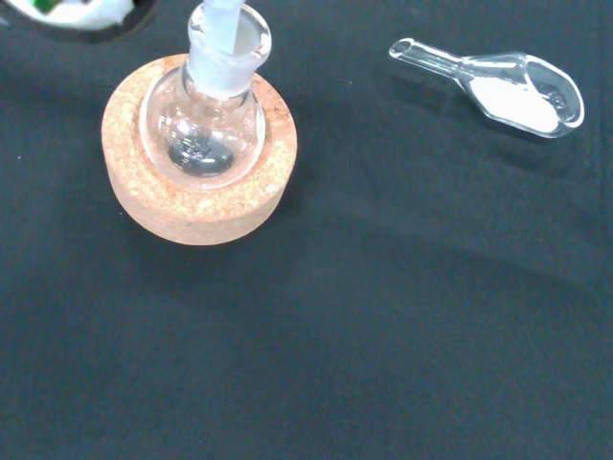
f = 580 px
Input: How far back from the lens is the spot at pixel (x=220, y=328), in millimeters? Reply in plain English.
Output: The spot at pixel (x=220, y=328) sits 243 millimeters from the camera.
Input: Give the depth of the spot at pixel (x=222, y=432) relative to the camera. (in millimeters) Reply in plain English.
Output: The spot at pixel (x=222, y=432) sits 229 millimeters from the camera.
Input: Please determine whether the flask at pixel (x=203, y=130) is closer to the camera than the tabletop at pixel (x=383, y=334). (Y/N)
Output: Y
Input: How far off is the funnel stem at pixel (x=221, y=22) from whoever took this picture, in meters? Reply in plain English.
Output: Relative to the camera, the funnel stem at pixel (x=221, y=22) sits at a depth of 0.183 meters.
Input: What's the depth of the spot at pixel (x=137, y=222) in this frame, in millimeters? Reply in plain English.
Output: The spot at pixel (x=137, y=222) sits 251 millimeters from the camera.
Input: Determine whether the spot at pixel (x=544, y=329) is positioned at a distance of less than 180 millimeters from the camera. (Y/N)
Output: N
